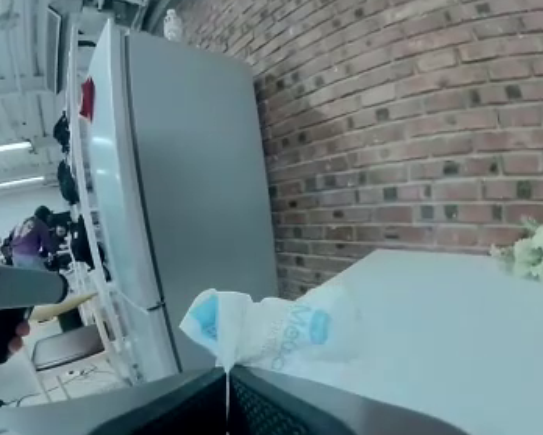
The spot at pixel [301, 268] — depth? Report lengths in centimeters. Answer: Around 96.5cm.
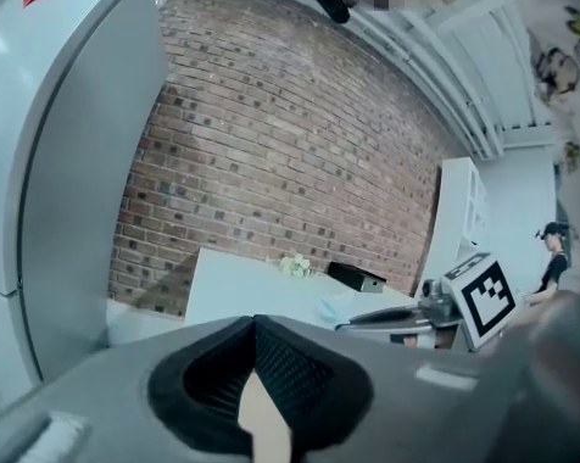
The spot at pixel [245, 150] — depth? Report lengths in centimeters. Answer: Around 82.5cm.
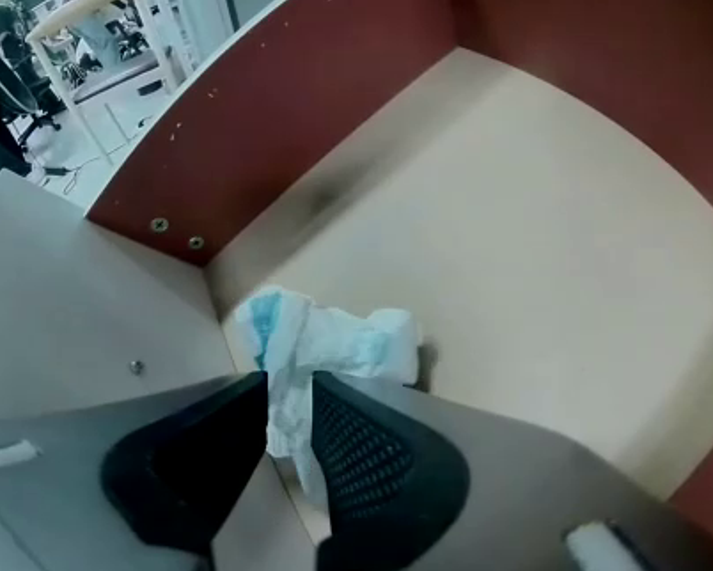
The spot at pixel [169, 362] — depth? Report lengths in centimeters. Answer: Around 11.9cm.
